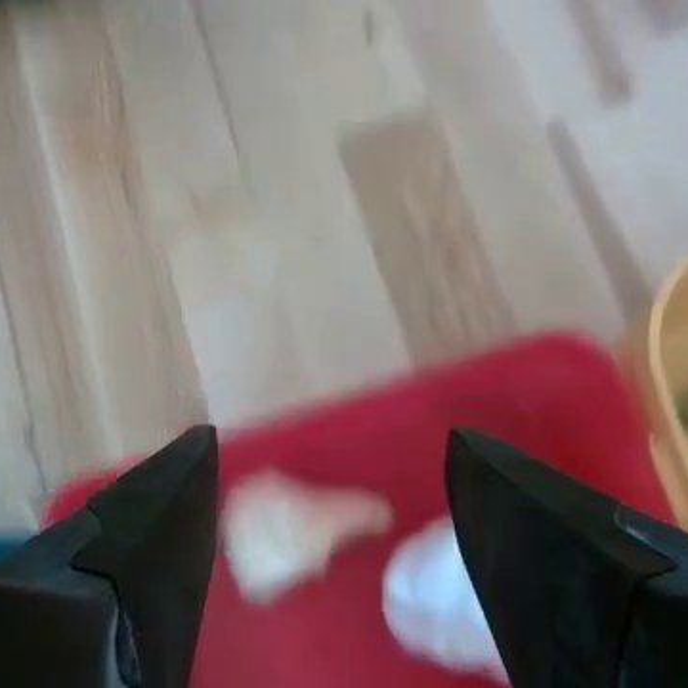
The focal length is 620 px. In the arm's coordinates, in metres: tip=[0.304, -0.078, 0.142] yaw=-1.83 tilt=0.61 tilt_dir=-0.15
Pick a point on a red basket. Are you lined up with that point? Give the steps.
Red basket: pixel (461, 409)
Spot straight below the gripper: (329, 486)
Offset right in the image: about 0.053 m
Offset up in the image: about 0.031 m
Image right, in the arm's axes = (cos(yaw), sin(yaw)) = (cos(-1.83), sin(-1.83)) = (-0.256, -0.967)
Image up, in the arm's axes = (-sin(yaw), cos(yaw)) = (0.967, -0.256)
Move = offset right * image right + offset up * image up = 0.053 * (-0.256, -0.967) + 0.031 * (0.967, -0.256) = (0.016, -0.059) m
Goal = tip + move = (0.304, -0.078) + (0.016, -0.059) = (0.320, -0.137) m
Length of the move = sqrt(0.016^2 + (-0.059)^2) = 0.061 m
Lined up (within 0.02 m)? 0.061 >= 0.02, so no
